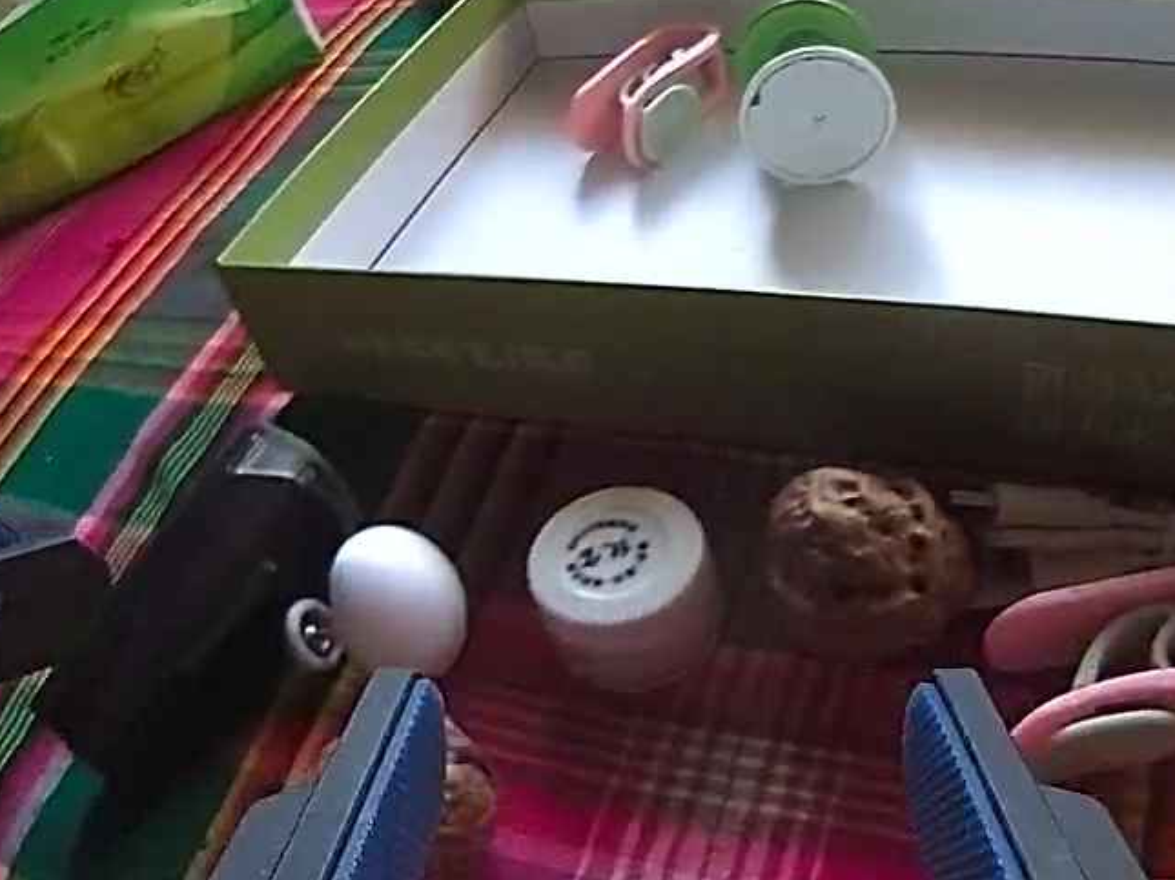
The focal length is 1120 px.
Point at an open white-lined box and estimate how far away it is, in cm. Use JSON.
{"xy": [857, 378], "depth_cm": 17.1}
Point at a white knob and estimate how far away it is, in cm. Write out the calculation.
Location: (403, 596)
Endpoints: (327, 592), (469, 607)
Size in the image = √((469 − 327)² + (607 − 592)²) = 143 px
Physical size ≈ 2.2 cm
Distance from the camera = focal length × physical size / size in the image = 1120 × 2.2 / 143 = 17.2 cm
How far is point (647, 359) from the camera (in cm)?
18.6
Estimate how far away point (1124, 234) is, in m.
0.217
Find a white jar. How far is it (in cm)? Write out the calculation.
Location: (622, 587)
Endpoints: (589, 494), (665, 684)
Size in the image = √((665 − 589)² + (684 − 494)²) = 205 px
Physical size ≈ 3.1 cm
Distance from the camera = focal length × physical size / size in the image = 1120 × 3.1 / 205 = 16.9 cm
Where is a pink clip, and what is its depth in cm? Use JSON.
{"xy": [647, 92], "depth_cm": 26.0}
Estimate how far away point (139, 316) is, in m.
0.276
